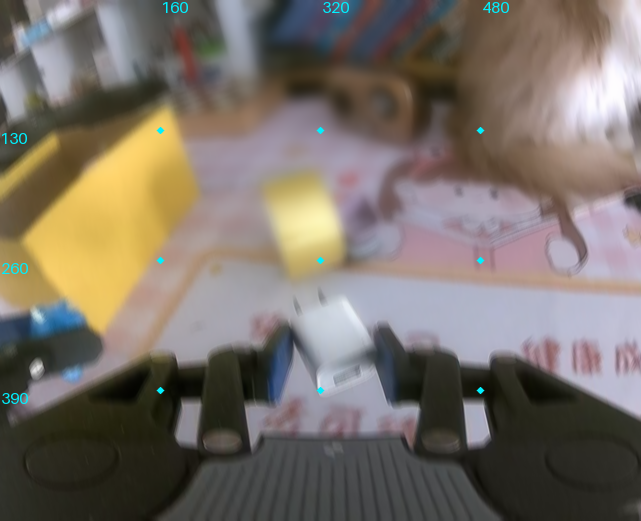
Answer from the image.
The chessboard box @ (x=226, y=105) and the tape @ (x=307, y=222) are 359 millimetres apart.
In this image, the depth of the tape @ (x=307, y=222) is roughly 241 millimetres.
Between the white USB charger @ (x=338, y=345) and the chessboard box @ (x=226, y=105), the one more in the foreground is the white USB charger.
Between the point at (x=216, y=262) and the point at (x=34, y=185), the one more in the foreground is the point at (x=216, y=262).
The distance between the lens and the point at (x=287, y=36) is 597 millimetres.
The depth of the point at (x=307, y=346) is 127 millimetres.
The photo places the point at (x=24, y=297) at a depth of 283 millimetres.
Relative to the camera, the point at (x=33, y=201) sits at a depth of 389 millimetres.
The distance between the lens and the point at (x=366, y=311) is 267 millimetres.
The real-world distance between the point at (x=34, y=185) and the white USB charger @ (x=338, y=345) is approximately 488 millimetres.
